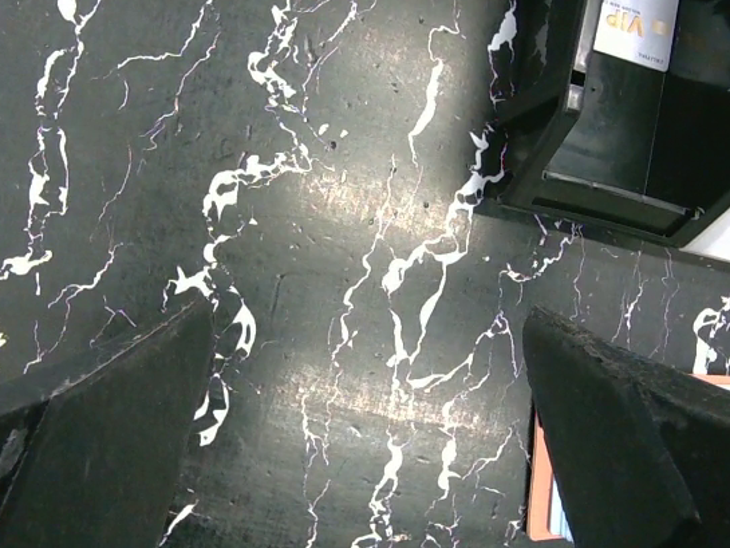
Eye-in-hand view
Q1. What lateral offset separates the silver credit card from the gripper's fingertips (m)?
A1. 0.168m right

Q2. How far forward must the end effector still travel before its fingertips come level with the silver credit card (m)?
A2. 0.241m

